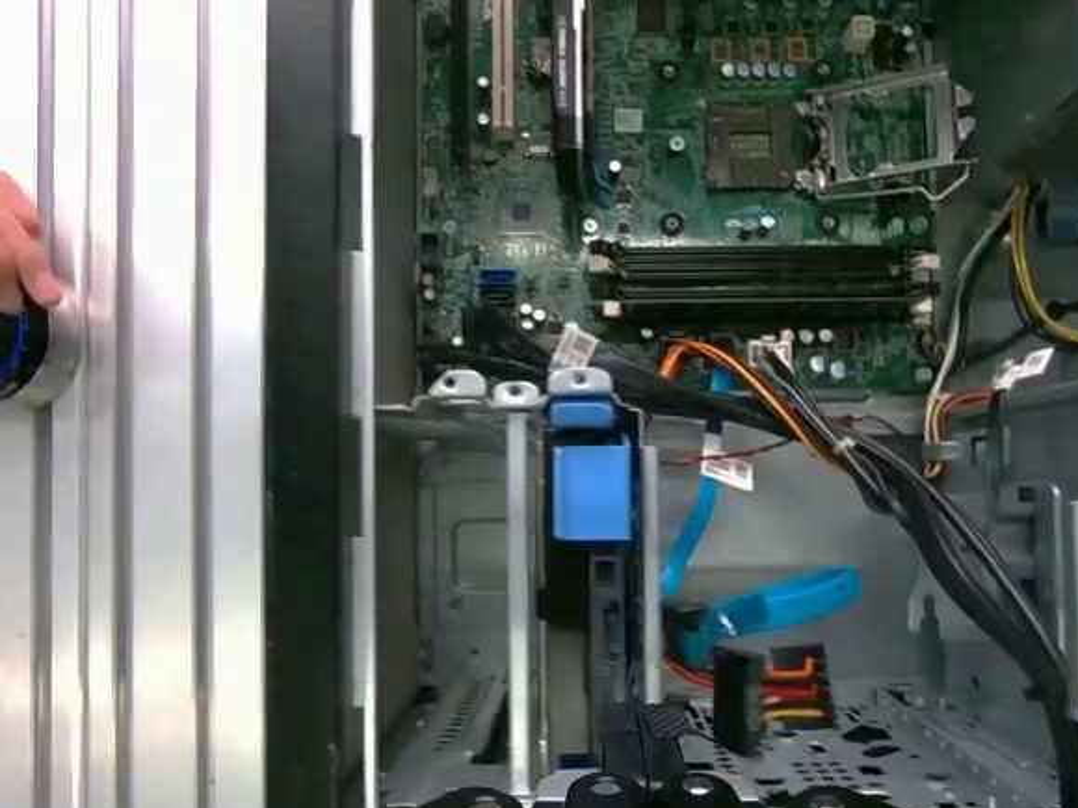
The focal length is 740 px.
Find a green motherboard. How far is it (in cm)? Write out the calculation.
Position in the image: (696, 88)
Edges: (420, 195), (919, 195)
Size in the image = 919 - 420 = 499 px
Actual size ≈ 23.6 cm
Distance from the camera = focal length · actual size / size in the image = 740 · 23.6 / 499 = 35.0 cm
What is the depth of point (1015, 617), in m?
0.238
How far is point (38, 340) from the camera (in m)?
0.346
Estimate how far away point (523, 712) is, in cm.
20.7
